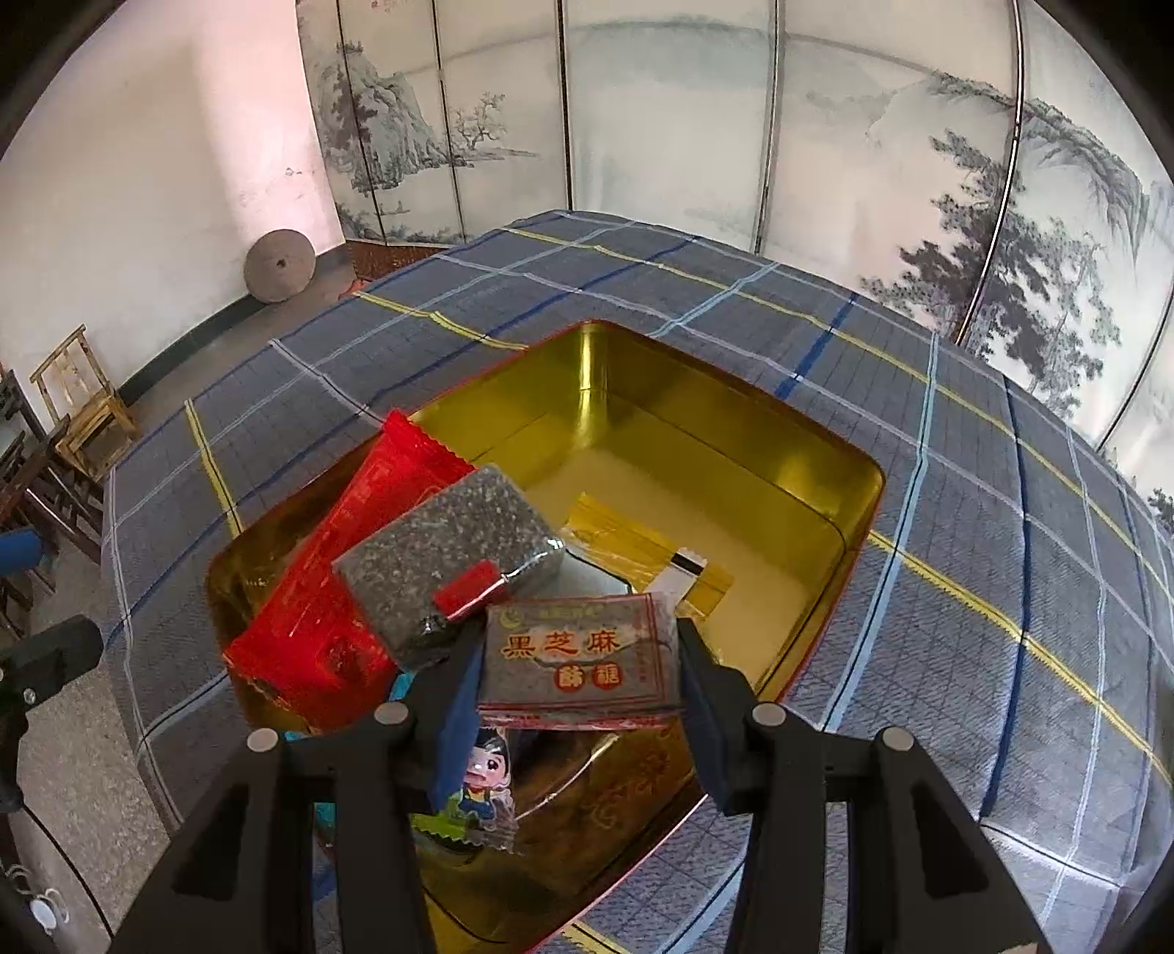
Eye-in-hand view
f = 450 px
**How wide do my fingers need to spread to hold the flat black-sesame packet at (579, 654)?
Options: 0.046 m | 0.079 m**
0.046 m

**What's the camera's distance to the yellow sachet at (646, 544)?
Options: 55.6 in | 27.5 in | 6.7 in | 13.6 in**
6.7 in

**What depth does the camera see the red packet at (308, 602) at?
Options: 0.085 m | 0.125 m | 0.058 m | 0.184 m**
0.125 m

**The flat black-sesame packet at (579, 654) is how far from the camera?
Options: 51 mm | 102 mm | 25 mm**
102 mm

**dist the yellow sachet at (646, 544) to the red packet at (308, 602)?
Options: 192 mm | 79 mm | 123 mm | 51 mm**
123 mm

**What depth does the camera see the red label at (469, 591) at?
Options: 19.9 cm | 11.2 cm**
11.2 cm

